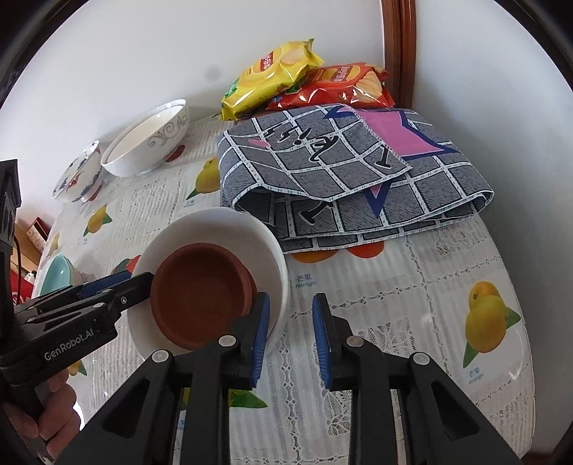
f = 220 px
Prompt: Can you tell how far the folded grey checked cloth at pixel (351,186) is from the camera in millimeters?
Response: 176 mm

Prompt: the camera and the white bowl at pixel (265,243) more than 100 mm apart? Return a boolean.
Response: true

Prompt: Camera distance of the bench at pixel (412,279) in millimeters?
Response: 162 mm

